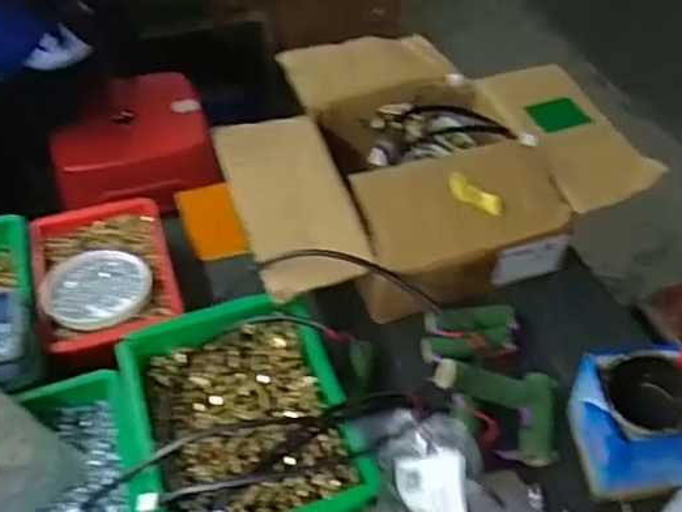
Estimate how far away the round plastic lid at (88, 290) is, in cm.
75.7
